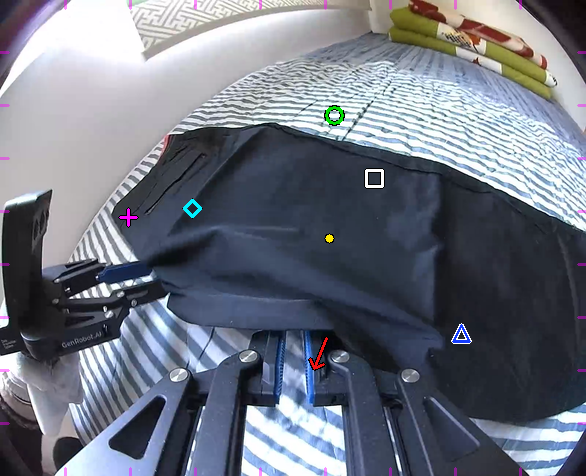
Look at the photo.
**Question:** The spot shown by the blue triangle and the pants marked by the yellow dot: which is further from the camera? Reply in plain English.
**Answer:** The pants marked by the yellow dot is more distant.

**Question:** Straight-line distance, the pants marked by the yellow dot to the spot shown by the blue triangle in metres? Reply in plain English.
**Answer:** It comes to 0.115 m.

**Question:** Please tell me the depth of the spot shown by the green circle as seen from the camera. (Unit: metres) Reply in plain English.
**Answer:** Somewhere near 0.290 m.

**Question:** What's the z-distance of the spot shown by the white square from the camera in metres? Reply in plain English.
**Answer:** 0.185 m or so.

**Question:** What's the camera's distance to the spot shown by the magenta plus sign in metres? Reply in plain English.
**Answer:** Around 0.247 m.

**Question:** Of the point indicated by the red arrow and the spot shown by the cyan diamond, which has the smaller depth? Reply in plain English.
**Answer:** The point indicated by the red arrow is closest.

